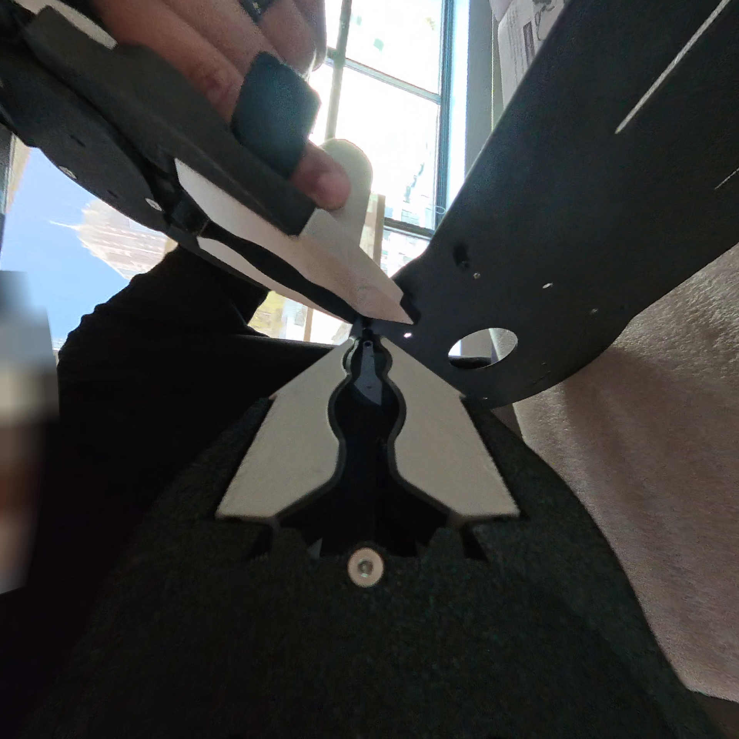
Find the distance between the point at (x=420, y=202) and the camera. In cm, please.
234.1cm
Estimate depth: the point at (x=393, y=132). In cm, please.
239.1cm
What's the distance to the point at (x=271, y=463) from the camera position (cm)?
7.4cm
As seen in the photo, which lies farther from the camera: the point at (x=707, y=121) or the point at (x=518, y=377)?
The point at (x=518, y=377)
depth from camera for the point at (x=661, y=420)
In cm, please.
15.9cm
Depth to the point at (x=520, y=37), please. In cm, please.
32.9cm
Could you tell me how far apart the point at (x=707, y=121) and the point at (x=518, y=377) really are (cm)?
14.2cm
